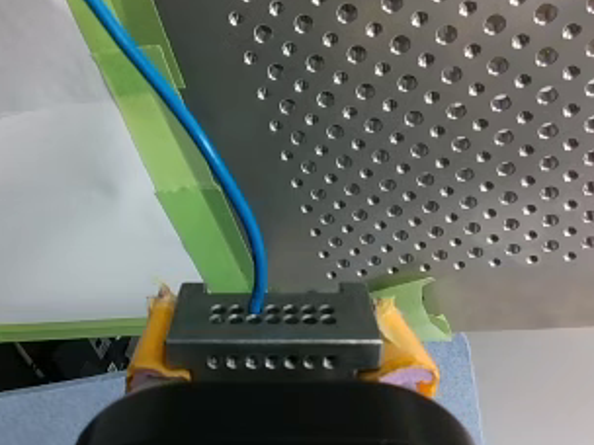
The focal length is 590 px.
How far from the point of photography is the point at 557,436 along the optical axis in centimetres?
49.4

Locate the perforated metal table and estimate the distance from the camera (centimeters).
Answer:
(479, 133), 30.3 centimeters

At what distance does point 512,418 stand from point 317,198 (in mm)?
276

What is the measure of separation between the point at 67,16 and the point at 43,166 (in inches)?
4.47

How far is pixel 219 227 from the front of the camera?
377mm

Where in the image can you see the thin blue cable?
[237,192]

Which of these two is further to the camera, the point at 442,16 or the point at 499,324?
the point at 499,324

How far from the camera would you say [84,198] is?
380mm

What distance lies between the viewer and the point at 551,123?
0.964ft

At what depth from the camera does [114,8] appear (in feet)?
0.929

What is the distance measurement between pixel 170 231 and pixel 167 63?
0.125 m

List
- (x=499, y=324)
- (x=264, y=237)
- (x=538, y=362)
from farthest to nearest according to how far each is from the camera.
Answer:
(x=538, y=362)
(x=499, y=324)
(x=264, y=237)

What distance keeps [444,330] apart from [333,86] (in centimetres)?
19.4

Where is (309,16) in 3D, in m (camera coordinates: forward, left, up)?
(0.272, -0.006, 0.094)

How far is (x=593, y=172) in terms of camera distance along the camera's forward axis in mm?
309

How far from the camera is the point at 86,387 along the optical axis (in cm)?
46.7

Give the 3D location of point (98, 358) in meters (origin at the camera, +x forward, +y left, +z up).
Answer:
(0.959, 0.330, -0.226)

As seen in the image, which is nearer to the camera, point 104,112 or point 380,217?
point 104,112

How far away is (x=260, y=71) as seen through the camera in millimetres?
295
